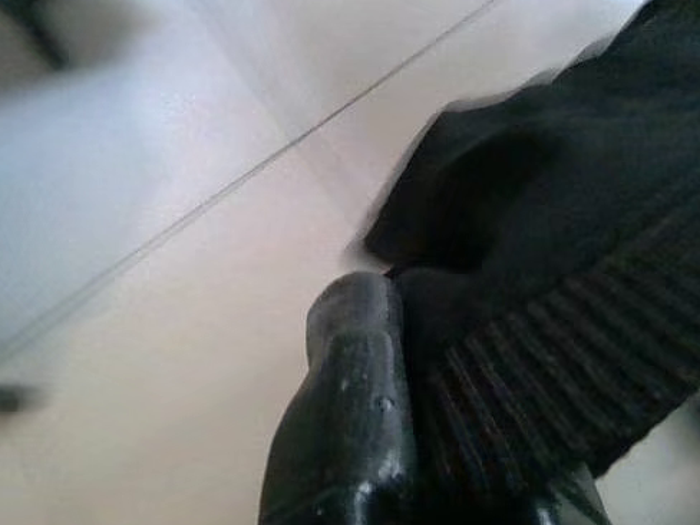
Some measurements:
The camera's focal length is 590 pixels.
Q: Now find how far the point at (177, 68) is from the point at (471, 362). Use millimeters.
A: Roughly 939 millimeters
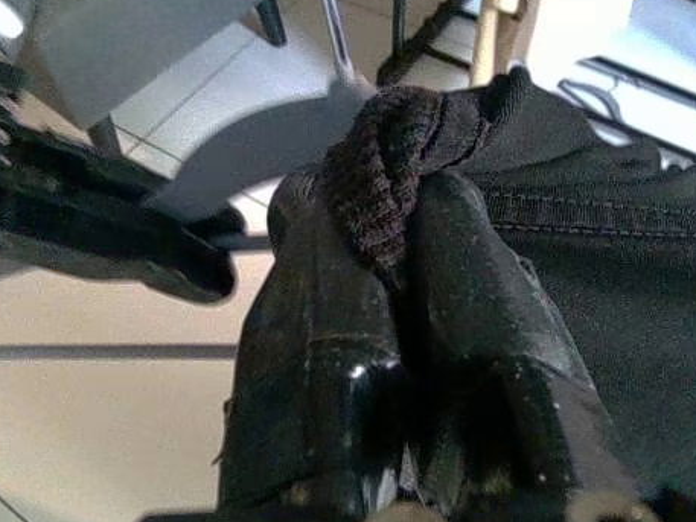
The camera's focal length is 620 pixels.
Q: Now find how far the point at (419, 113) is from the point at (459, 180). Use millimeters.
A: Roughly 11 millimeters
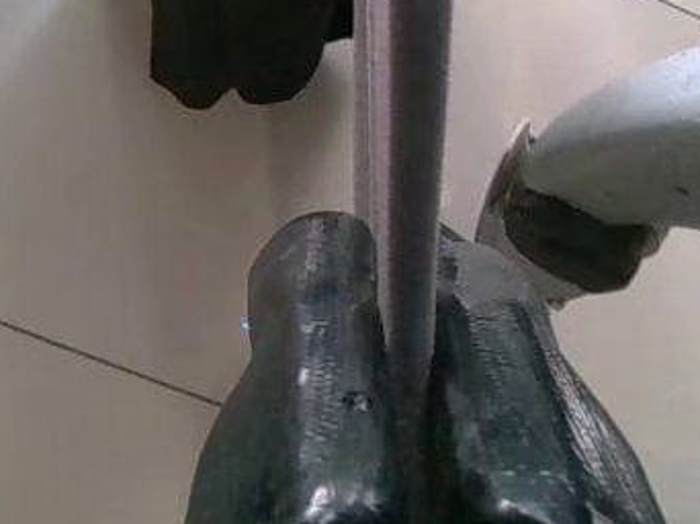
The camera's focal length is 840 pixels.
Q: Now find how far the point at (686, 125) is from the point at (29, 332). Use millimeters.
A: Roughly 596 millimeters
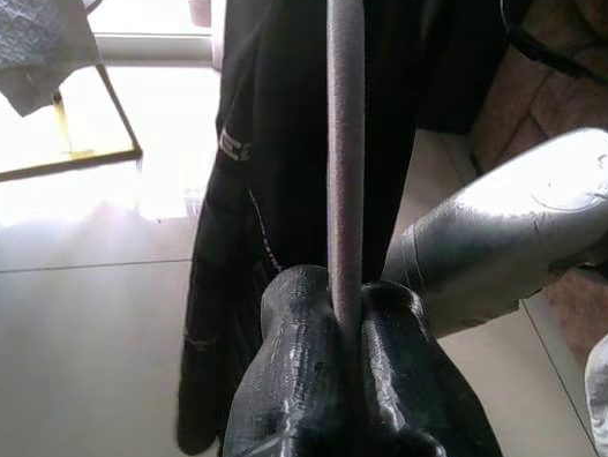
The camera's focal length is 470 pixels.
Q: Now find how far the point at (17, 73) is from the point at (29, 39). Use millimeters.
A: Roughly 50 millimeters
